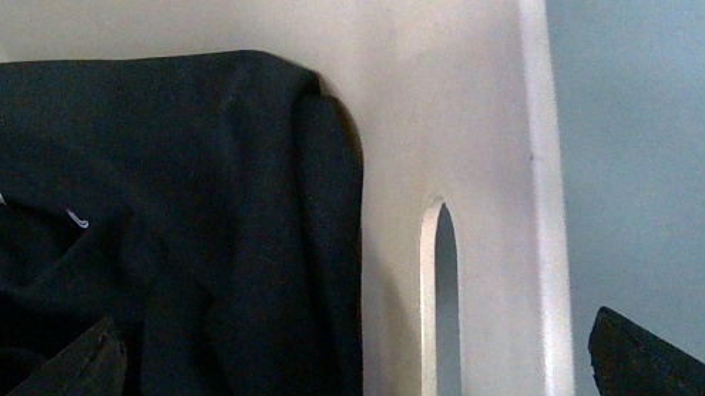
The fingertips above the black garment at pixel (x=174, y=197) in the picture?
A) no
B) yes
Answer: A
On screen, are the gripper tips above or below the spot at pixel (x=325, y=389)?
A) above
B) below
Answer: A
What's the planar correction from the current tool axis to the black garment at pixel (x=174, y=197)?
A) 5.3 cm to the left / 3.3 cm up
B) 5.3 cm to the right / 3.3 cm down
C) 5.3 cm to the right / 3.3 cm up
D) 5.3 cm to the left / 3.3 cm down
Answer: D
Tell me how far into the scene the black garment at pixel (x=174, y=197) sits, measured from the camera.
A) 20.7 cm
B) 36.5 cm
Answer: A
